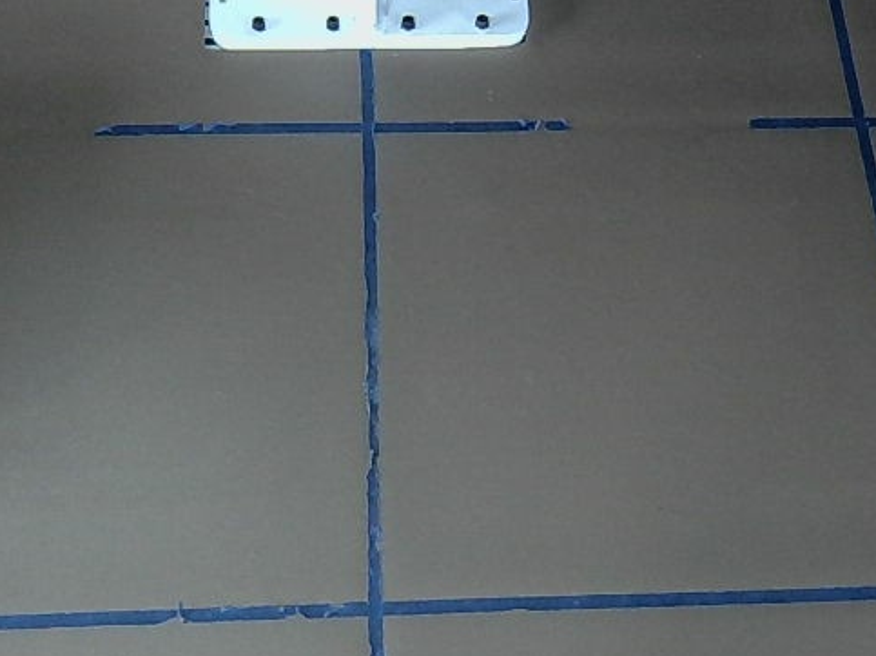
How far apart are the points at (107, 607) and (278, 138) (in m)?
0.40
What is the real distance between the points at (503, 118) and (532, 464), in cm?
30.5
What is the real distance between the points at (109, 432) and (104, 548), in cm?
8.7
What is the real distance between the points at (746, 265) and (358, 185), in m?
0.31
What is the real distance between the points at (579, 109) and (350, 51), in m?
0.19
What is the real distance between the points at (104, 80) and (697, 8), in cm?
49.7
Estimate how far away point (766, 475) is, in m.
0.89
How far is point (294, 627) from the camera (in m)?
0.82
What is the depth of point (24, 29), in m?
1.02
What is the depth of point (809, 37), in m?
1.06
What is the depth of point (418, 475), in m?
0.88
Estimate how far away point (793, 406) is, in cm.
91.1
